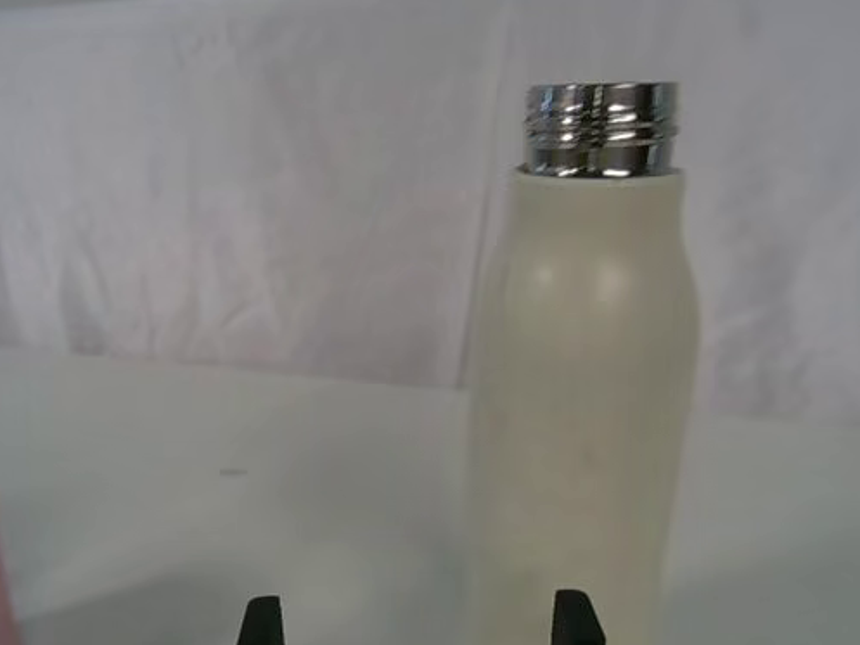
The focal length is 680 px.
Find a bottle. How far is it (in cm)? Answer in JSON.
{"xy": [584, 353], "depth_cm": 18.2}
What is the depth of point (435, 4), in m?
0.51
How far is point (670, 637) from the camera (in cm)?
30.1
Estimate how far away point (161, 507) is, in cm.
41.1
